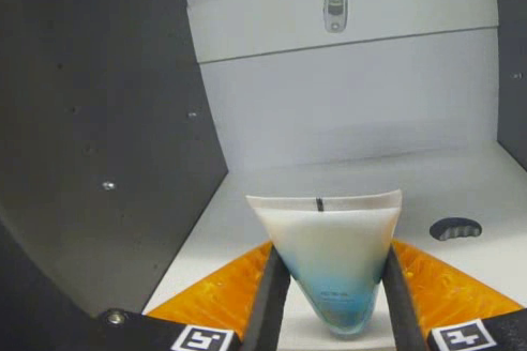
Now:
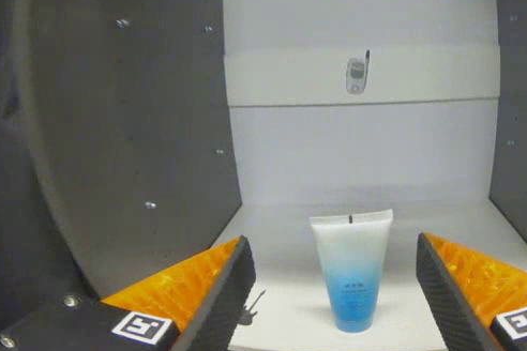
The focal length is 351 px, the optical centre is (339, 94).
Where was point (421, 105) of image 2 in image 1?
[412, 42]
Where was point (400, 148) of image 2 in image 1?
[393, 92]
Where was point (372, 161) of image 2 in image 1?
[364, 109]
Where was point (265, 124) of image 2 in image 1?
[240, 78]
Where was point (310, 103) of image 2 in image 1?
[286, 50]
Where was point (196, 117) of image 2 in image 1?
[159, 78]
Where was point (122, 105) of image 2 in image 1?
[62, 70]
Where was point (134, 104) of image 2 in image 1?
[77, 68]
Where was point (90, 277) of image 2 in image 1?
[50, 274]
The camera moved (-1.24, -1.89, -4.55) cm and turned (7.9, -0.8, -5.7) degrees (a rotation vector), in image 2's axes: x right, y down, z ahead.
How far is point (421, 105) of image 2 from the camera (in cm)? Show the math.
Same point in image 1: (412, 42)
Lens distortion: too large to triangulate
Depth by eye ≈ 40.5 cm
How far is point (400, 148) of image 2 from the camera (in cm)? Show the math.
Same point in image 1: (393, 92)
Lens distortion: too large to triangulate
Depth by eye ≈ 41.5 cm
